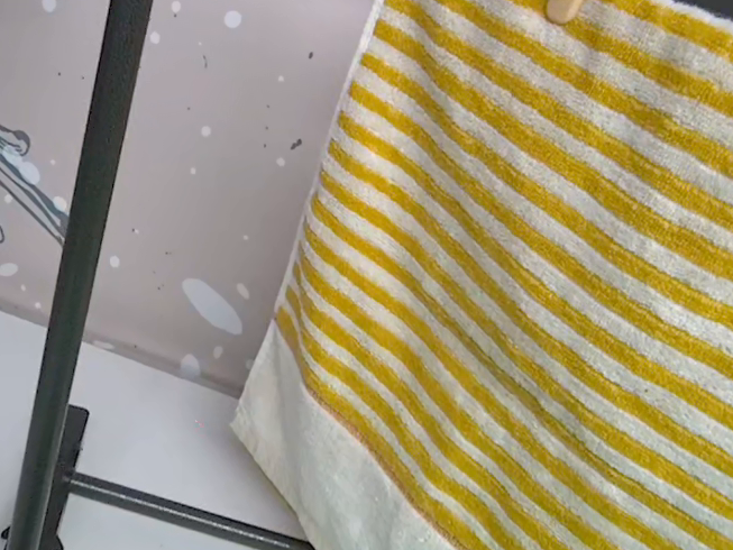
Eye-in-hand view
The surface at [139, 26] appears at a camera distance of 26.6 centimeters.
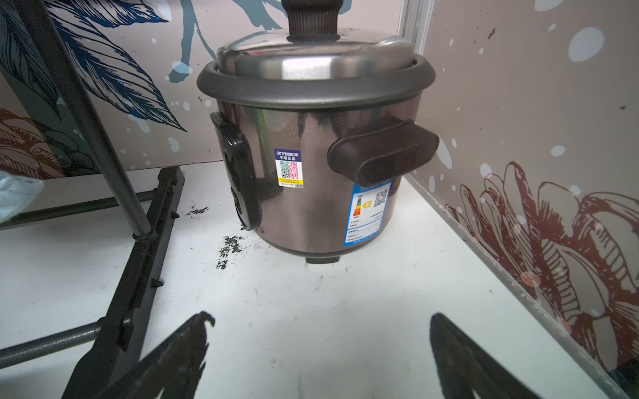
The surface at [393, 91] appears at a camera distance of 14.0 centimeters.
